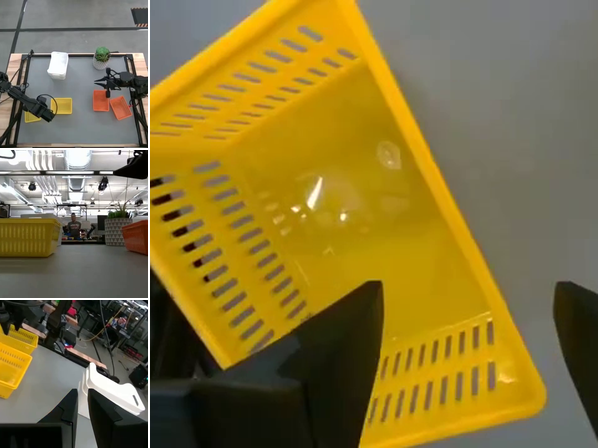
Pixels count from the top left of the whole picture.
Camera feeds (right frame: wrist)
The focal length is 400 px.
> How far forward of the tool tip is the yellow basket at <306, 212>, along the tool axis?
13 cm
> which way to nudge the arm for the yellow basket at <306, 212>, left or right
Left
